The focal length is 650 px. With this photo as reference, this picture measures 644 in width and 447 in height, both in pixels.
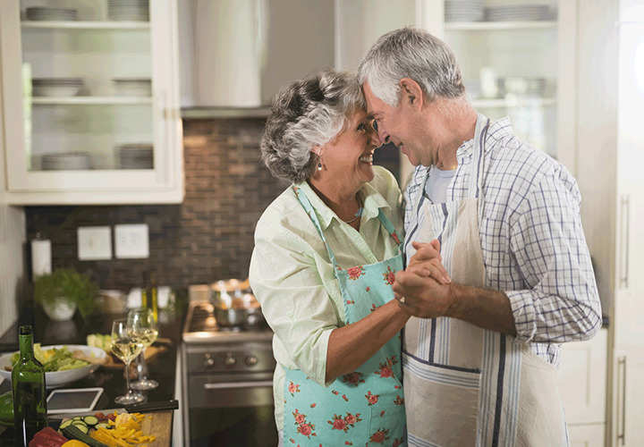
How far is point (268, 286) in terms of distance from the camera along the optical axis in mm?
1488

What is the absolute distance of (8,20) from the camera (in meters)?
2.72

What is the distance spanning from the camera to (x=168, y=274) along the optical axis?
3.26 metres

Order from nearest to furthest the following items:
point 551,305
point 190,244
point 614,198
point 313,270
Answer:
point 551,305 < point 313,270 < point 614,198 < point 190,244

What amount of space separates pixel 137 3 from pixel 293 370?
75.9 inches

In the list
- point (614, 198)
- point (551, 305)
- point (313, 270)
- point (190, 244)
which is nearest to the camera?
point (551, 305)

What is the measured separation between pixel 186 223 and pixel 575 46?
2.00 m

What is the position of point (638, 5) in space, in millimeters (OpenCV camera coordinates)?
(1240, -854, 2541)

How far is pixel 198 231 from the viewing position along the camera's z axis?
129 inches

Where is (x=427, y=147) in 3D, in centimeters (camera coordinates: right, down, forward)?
(25, -18, 156)

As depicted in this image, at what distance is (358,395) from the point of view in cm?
154

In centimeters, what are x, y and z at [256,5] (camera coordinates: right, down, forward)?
(-29, -96, 286)

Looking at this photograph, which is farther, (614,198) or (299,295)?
(614,198)

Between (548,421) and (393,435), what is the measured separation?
383mm

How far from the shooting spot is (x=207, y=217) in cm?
329

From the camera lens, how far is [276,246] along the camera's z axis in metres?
1.51

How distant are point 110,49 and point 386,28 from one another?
124 cm

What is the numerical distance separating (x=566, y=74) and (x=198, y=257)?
76.3 inches

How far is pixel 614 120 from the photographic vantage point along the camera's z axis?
258 cm

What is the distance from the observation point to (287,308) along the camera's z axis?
1476 mm

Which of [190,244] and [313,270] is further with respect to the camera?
[190,244]

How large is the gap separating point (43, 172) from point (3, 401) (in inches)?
55.9
